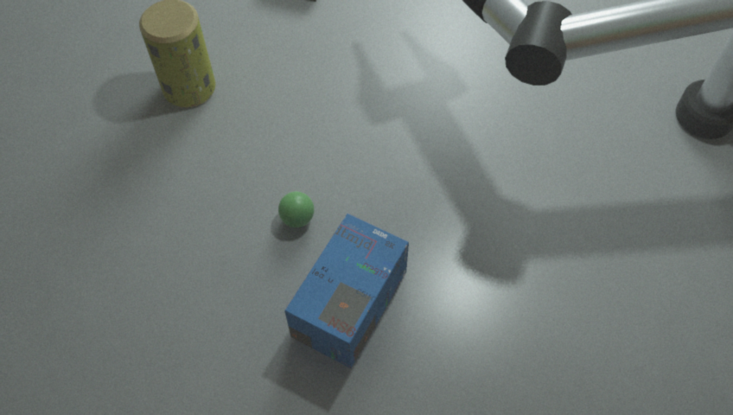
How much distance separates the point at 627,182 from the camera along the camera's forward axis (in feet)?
2.950

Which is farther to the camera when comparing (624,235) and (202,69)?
(202,69)

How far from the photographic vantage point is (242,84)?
978 mm

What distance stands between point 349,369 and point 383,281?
10.1 cm

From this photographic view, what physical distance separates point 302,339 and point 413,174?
240 millimetres

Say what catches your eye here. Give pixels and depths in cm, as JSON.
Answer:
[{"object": "box", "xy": [347, 290], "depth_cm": 75.6}]

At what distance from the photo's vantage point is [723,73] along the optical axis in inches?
33.80

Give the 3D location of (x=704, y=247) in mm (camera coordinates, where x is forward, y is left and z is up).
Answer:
(855, -371, -44)

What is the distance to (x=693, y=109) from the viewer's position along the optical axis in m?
0.909

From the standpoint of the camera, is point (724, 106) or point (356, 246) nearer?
point (356, 246)

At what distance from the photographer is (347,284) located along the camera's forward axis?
0.759 m

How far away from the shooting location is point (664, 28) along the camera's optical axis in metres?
0.698

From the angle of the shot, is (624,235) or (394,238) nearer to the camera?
(394,238)

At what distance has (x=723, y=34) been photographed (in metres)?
1.016

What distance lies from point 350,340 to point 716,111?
0.512m

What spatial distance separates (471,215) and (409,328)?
0.155m

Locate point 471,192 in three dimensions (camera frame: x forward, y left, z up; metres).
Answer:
(0.894, -0.120, 0.017)

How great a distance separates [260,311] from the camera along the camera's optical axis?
820mm
